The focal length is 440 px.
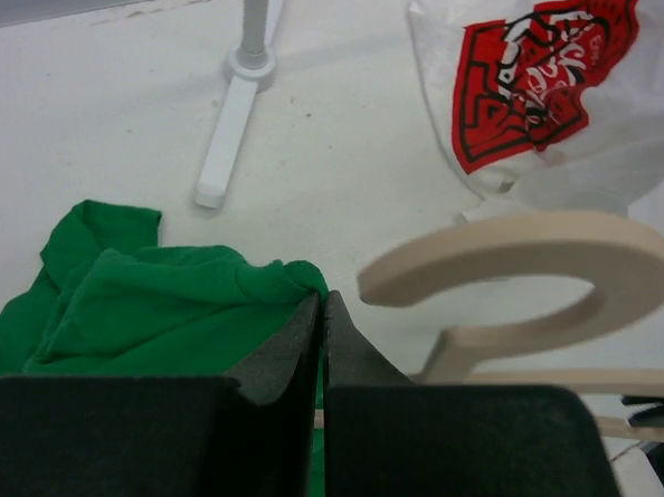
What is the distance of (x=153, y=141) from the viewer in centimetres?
48.2

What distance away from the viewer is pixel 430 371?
0.158 meters

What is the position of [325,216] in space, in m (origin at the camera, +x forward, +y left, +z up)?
(0.490, 0.007, 0.036)

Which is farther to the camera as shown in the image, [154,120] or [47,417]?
[154,120]

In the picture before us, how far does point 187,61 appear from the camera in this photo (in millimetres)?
516

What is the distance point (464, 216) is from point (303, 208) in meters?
0.185

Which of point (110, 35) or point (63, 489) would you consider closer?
point (63, 489)

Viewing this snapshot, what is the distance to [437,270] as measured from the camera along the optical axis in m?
0.090

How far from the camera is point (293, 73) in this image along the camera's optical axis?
536 millimetres

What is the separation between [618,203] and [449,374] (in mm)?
296

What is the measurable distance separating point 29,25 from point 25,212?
0.228 metres

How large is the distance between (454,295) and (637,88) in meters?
0.259

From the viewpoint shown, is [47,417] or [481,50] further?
[481,50]

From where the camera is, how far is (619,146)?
0.339m

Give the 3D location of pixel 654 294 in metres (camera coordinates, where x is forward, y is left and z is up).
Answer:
(0.095, -0.072, -0.010)

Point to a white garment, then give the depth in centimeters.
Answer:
[550, 75], 50.6 centimeters

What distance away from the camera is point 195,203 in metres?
0.470

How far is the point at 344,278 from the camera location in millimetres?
473
